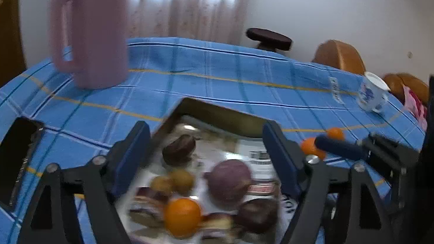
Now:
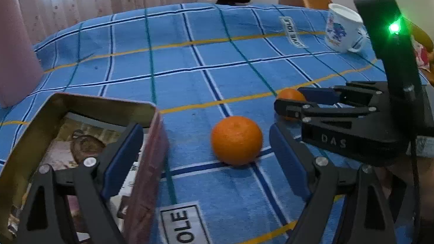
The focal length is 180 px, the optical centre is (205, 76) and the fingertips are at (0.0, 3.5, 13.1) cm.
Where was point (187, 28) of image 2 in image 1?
[267, 72]
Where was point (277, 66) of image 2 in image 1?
[326, 113]
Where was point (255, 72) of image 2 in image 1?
[313, 115]
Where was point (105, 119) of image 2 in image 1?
[221, 126]
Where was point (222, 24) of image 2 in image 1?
[291, 75]
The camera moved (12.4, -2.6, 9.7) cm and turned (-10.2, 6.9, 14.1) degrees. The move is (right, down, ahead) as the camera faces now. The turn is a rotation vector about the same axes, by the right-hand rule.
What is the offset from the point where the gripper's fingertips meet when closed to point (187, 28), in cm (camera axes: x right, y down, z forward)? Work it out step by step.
In image 1: (267, 72)
Lens distortion: too large to triangulate
Depth ≈ 34.6 cm
Right of the camera = (x − centre x) × depth ÷ focal length = (187 − 205) × 34.6 ÷ 180 = -3.5 cm
Down from the camera = (y − centre y) × depth ÷ focal length = (28 − 76) × 34.6 ÷ 180 = -9.2 cm
From the fingertips = (right, down, depth) − fingertips = (-3.5, -9.2, 34.6) − (0.0, 3.5, 13.1) = (-3.5, -12.7, 21.5) cm
Between the fingers? no
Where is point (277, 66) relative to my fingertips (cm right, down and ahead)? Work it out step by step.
In image 1: (326, 113)
Lens distortion: too large to triangulate
Depth ≈ 28.6 cm
Right of the camera ≈ 12.2 cm
Down from the camera ≈ -1.7 cm
From the fingertips = (right, down, depth) − fingertips = (12.2, -1.7, 28.6) − (0.0, 3.5, 13.1) = (12.2, -5.2, 15.5) cm
Between the fingers? no
